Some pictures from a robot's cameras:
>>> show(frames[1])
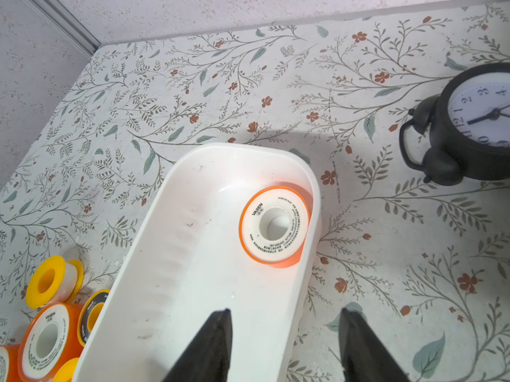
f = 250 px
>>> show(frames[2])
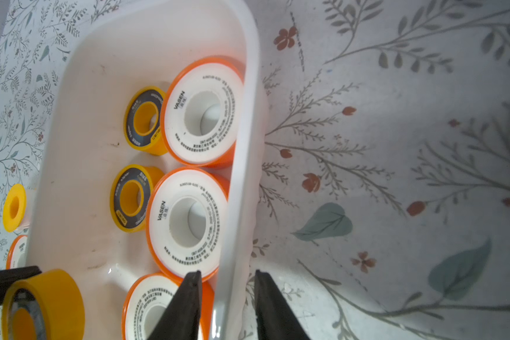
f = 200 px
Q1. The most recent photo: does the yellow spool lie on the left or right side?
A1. left

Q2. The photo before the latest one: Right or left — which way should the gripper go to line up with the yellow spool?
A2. left

